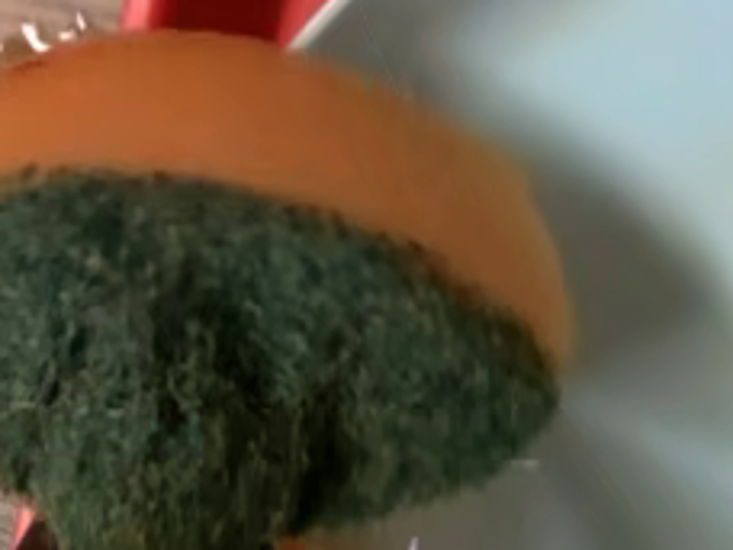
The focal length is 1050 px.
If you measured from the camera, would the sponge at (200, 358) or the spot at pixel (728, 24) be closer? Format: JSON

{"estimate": "sponge at (200, 358)"}

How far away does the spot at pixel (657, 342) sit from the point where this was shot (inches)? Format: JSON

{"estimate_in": 5}

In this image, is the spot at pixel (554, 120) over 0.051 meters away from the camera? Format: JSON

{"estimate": true}

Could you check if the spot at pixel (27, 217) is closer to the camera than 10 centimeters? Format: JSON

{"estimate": true}

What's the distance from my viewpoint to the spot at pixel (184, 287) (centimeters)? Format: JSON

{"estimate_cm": 7}

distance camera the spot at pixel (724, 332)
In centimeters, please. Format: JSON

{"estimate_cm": 12}

